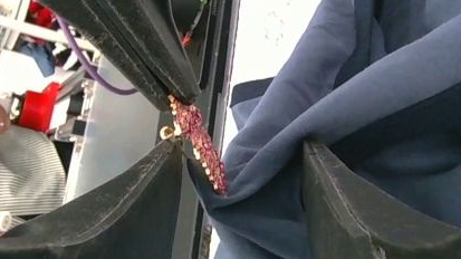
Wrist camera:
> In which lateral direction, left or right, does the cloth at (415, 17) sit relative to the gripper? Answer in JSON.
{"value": "right"}
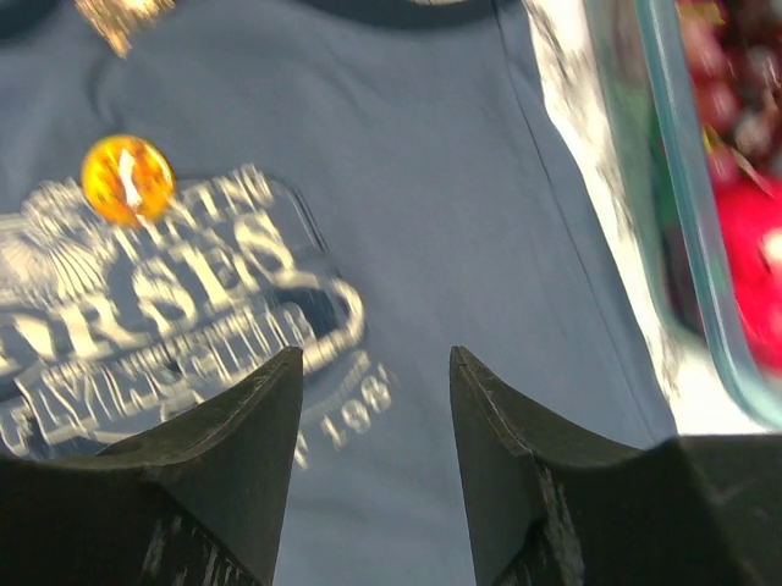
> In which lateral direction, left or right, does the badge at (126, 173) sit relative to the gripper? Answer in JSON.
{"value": "left"}
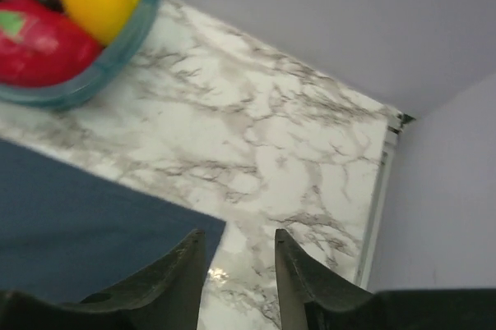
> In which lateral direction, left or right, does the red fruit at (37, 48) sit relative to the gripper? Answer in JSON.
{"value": "left"}
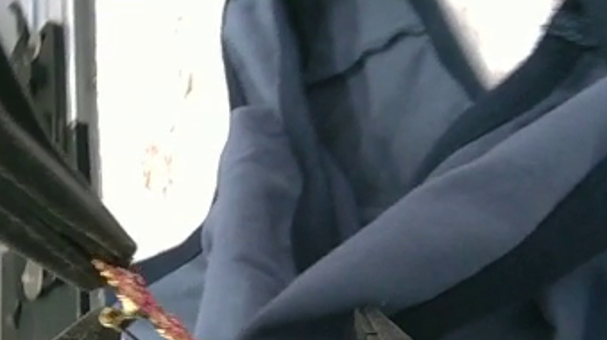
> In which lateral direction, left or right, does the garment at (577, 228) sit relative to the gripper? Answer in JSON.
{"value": "right"}
